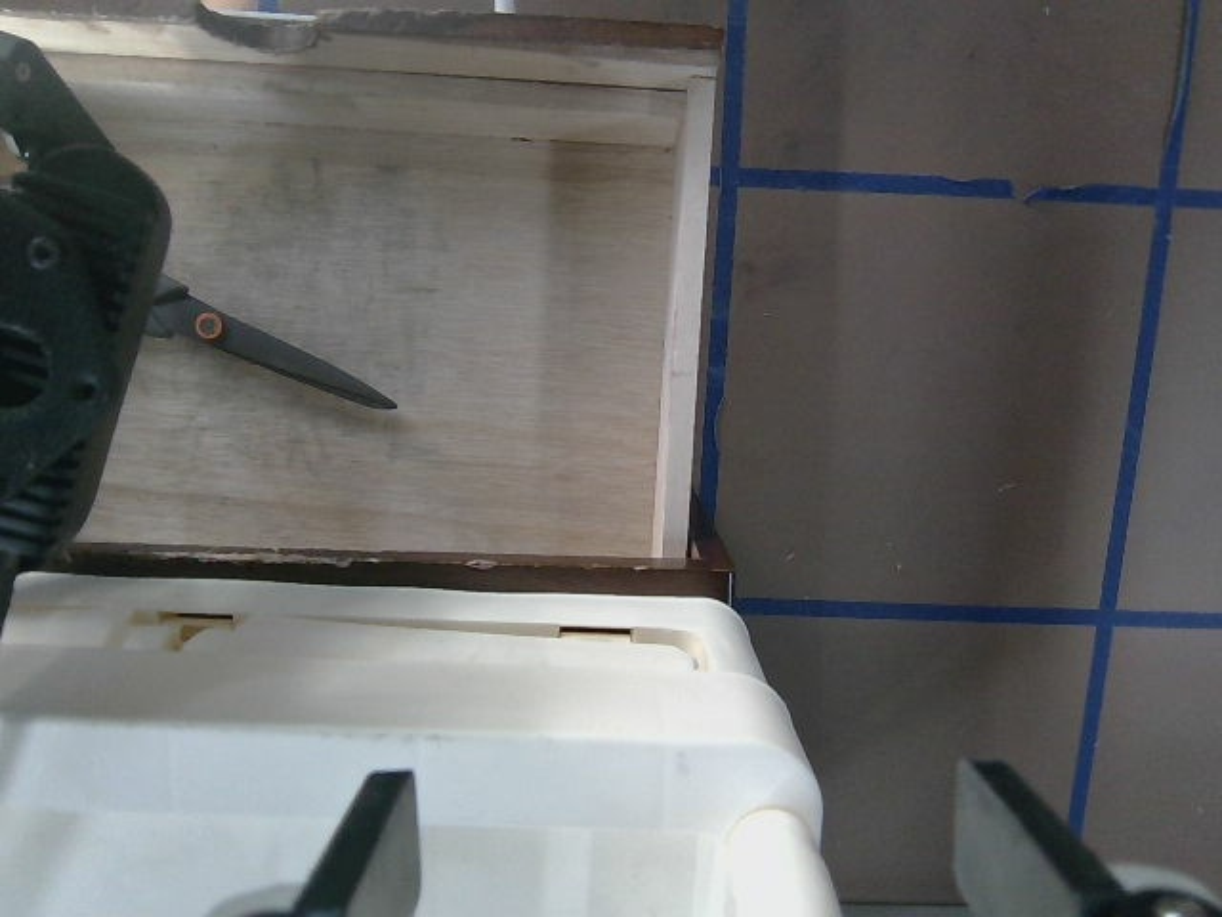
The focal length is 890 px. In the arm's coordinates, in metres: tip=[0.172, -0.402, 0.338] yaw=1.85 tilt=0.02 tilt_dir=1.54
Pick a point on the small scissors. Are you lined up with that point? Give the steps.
Small scissors: at (180, 314)
Spot straight below the gripper: (662, 675)
Gap right in the image ≈ -0.182 m
Gap up in the image ≈ 0.100 m
Image right, in the arm's axes = (cos(yaw), sin(yaw)) = (cos(1.85), sin(1.85)) = (-0.276, 0.961)
Image up, in the arm's axes = (-sin(yaw), cos(yaw)) = (-0.961, -0.276)
Move = gap right × image right + gap up × image up = -0.182 × (-0.276, 0.961) + 0.100 × (-0.961, -0.276) = (-0.046, -0.203) m
Target = tip + move = (0.172, -0.402) + (-0.046, -0.203) = (0.126, -0.605) m
Length of the move = √((-0.046)² + (-0.203)²) = 0.208 m
Lined up (within 0.02 m)? 0.208 ≥ 0.02, so no
